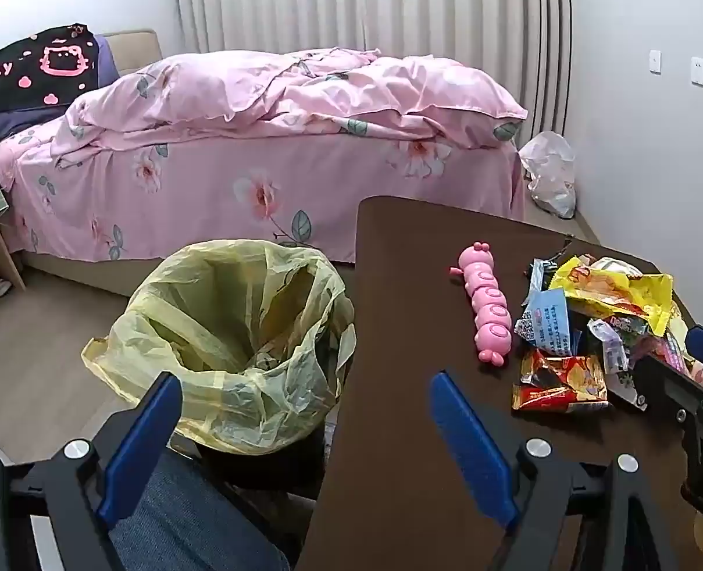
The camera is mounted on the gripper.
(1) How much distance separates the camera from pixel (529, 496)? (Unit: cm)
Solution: The camera is 5.9 centimetres from pixel (529, 496).
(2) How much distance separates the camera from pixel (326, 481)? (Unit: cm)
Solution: The camera is 19.0 centimetres from pixel (326, 481).
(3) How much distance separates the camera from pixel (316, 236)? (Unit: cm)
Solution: The camera is 70.4 centimetres from pixel (316, 236).
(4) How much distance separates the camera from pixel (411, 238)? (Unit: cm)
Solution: The camera is 42.7 centimetres from pixel (411, 238).
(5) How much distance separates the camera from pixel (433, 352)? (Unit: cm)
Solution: The camera is 28.1 centimetres from pixel (433, 352).
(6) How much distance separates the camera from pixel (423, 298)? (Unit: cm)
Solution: The camera is 33.5 centimetres from pixel (423, 298).
